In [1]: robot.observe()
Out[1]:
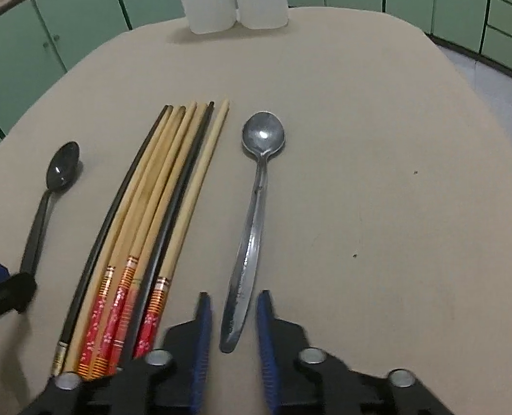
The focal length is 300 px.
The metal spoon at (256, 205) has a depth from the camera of 166 mm.
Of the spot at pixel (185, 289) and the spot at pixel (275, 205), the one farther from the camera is the spot at pixel (275, 205).
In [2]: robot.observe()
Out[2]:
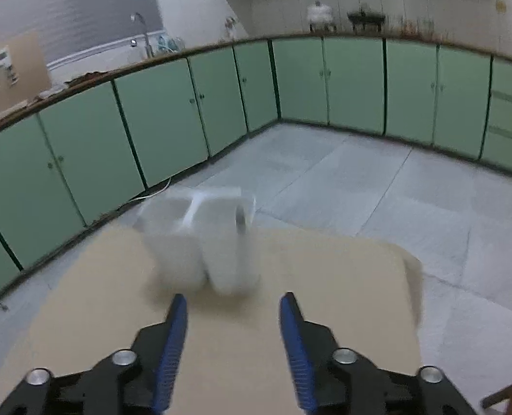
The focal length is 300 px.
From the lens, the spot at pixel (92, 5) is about 1468 mm away.
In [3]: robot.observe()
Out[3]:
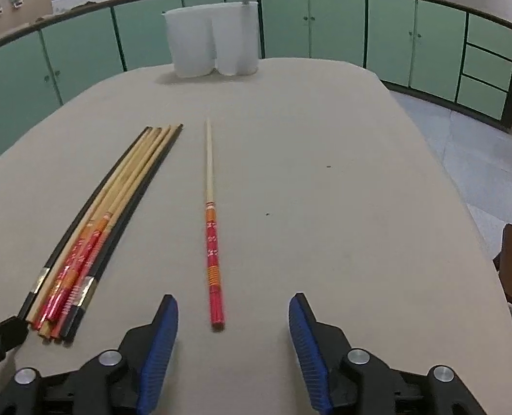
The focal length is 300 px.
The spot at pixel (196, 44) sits 425 mm from the camera.
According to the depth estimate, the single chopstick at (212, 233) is 177 mm from the camera.
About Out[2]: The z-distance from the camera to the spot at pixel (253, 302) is 381 mm.
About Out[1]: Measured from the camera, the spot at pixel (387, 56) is 286 mm away.
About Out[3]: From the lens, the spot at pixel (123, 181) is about 226 mm away.
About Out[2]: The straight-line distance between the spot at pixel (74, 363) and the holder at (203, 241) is 252 mm.
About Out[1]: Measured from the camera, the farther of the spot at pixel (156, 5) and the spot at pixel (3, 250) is the spot at pixel (156, 5).
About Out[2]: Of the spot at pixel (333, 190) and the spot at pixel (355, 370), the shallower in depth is the spot at pixel (355, 370).
